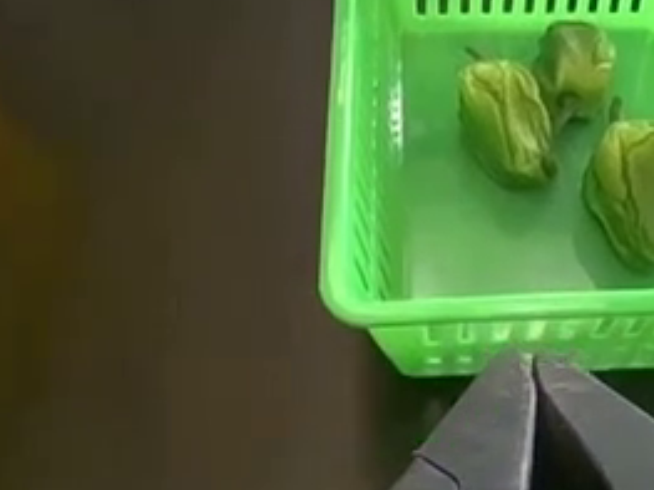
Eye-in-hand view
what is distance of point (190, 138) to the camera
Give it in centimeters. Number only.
25.6
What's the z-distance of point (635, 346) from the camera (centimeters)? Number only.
17.3
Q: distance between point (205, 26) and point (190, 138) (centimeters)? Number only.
5.0
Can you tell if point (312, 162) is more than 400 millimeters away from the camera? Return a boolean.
False
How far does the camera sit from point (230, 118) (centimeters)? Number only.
25.9
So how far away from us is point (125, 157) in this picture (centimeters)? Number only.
25.4
